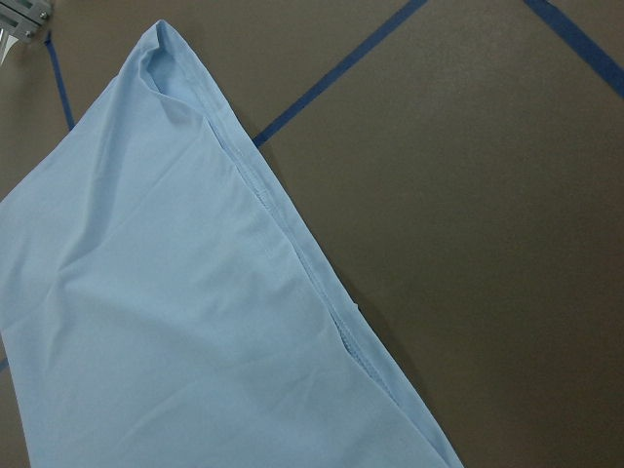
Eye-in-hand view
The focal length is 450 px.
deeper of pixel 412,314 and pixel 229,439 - Pixel 229,439.
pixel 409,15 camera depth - 31.5 centimetres.
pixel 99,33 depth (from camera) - 51.6 centimetres.
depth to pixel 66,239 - 46.0 centimetres.
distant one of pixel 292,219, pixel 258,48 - Pixel 258,48.
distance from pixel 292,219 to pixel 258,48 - 16.0 centimetres.
